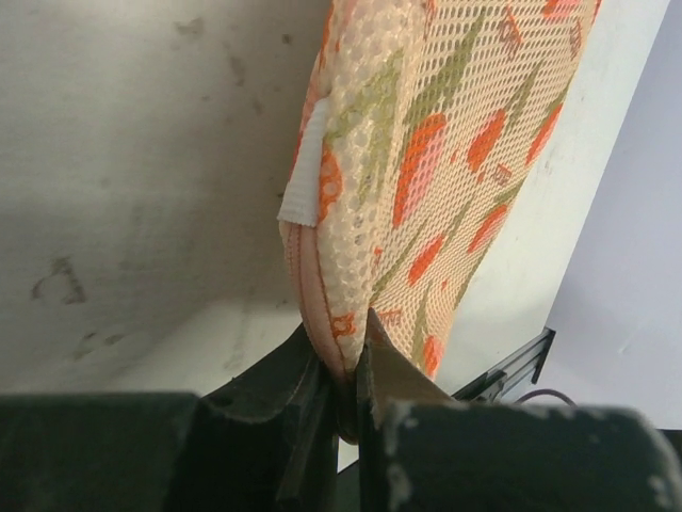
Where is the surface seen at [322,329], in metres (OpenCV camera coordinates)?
(-0.004, 0.015, 0.094)

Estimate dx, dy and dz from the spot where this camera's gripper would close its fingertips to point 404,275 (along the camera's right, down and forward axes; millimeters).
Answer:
(20, -12, 13)

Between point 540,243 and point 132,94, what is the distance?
0.429 meters

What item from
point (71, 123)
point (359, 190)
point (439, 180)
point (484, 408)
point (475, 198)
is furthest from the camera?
point (475, 198)

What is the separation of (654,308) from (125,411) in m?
0.716

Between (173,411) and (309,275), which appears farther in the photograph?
(309,275)

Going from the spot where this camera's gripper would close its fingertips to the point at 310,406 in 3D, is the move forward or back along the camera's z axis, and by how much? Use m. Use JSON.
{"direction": "back", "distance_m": 0.070}

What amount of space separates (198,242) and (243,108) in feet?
0.142

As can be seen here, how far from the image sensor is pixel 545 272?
0.521 meters

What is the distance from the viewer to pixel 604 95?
1.477ft

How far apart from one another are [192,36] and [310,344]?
0.085 meters

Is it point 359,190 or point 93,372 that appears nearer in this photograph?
point 359,190

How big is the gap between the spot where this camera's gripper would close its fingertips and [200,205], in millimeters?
56

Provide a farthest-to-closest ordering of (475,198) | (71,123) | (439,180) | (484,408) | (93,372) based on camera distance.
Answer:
(475,198) → (439,180) → (93,372) → (71,123) → (484,408)

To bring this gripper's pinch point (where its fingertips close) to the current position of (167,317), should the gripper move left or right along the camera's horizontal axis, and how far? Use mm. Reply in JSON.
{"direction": "left", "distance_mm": 56}

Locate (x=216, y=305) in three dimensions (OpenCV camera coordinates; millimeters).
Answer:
(-42, 17, 161)

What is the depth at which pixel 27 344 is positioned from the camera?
117mm

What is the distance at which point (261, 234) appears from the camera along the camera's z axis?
165 millimetres

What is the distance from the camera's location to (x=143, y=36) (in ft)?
0.369

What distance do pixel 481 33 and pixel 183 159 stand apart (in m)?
0.101

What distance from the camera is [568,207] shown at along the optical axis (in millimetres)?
495

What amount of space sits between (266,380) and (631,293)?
672 millimetres

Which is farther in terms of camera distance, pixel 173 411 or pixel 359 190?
pixel 359 190

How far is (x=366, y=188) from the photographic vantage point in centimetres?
8.6

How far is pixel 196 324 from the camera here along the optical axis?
15.7 centimetres

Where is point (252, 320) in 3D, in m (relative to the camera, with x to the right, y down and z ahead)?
(-0.034, 0.025, 0.177)

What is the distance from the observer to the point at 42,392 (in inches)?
4.91
